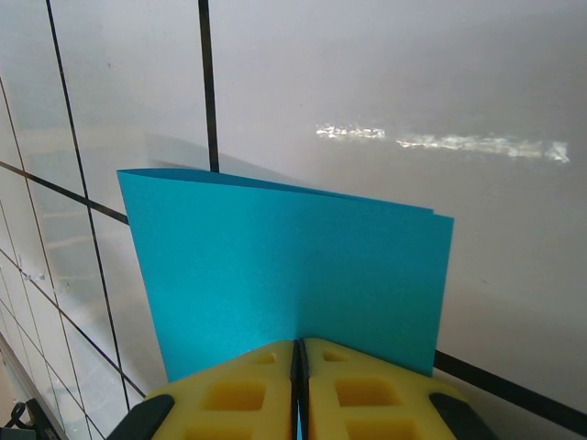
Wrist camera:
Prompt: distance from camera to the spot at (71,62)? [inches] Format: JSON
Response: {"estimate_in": 5.6}

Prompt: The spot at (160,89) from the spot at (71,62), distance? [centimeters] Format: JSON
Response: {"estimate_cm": 6.5}

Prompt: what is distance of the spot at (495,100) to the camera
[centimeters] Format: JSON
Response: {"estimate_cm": 5.2}

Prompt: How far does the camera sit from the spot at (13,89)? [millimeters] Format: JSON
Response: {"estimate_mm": 200}

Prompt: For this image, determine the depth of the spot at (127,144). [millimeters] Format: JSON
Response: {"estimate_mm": 129}

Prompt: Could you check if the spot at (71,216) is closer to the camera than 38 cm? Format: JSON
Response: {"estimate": true}

